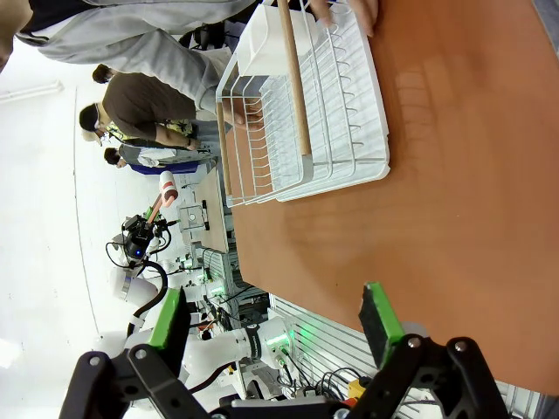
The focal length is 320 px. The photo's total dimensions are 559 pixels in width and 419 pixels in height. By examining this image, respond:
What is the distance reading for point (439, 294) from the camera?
1.235 feet

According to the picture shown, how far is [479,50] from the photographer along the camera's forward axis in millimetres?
269

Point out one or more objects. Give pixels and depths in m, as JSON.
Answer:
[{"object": "table", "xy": [453, 191], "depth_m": 0.344}]

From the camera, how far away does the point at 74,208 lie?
3398 mm

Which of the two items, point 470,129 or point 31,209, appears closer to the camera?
point 470,129

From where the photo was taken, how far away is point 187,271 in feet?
10.382

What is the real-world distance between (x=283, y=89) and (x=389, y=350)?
69.0cm

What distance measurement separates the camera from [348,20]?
1.491 ft

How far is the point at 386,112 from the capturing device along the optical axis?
43.6 centimetres

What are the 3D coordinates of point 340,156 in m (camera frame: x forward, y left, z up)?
(0.560, -0.109, 0.107)

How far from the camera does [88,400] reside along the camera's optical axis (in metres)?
0.070

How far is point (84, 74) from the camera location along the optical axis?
3344 mm

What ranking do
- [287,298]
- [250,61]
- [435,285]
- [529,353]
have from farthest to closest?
[287,298] > [250,61] > [435,285] > [529,353]

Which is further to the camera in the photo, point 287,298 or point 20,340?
point 20,340

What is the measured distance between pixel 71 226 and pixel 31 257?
70.9 centimetres

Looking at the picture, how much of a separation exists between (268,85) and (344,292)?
53.1cm

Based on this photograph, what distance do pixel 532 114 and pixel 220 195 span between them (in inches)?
70.71

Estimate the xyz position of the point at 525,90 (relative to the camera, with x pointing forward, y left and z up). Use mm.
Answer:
(230, -246, 126)
